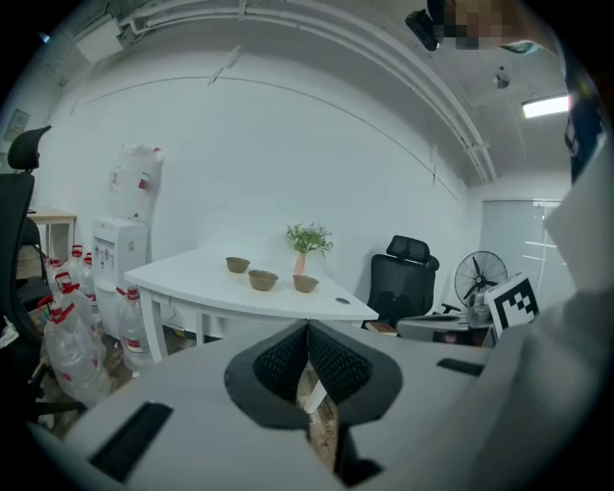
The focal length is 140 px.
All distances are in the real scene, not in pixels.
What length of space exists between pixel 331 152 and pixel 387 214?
0.710 m

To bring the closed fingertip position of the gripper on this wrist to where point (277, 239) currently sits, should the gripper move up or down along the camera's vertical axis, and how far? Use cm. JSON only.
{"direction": "up", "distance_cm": 10.3}

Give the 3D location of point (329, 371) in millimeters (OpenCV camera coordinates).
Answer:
(15, 81, 75)

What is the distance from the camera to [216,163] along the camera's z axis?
0.807 m

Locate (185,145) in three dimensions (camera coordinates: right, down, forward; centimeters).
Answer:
(-85.5, -72.3, 72.4)

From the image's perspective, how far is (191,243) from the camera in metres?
0.824

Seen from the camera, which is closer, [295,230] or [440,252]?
[295,230]

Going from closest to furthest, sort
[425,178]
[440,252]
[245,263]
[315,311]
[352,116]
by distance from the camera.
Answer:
1. [315,311]
2. [245,263]
3. [352,116]
4. [425,178]
5. [440,252]

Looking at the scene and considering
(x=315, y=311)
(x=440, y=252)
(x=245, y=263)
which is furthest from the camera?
(x=440, y=252)

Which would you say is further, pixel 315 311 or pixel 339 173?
pixel 339 173

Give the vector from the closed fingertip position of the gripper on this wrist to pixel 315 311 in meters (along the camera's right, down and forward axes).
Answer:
(0.023, 0.160, 0.343)

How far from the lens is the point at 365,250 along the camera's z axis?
1158 millimetres

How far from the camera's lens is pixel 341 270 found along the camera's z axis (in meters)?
1.120

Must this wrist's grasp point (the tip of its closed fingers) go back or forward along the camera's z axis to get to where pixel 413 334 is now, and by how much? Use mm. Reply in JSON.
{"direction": "forward", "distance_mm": 43}

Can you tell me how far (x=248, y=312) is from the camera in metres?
0.382

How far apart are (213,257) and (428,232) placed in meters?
2.052

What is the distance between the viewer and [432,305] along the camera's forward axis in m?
1.269

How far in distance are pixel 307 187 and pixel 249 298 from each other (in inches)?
32.57

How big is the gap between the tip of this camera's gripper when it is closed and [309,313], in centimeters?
36.1

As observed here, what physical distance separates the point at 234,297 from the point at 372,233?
112.1 centimetres

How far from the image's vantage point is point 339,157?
101.7cm

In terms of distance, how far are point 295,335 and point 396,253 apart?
3.960ft

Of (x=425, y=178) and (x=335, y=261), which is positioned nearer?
(x=335, y=261)

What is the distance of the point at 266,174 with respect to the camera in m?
0.901

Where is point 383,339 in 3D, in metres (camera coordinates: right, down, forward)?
(0.046, 0.056, 0.071)

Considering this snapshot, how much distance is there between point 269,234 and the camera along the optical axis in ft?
3.123

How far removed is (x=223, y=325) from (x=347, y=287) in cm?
103.8
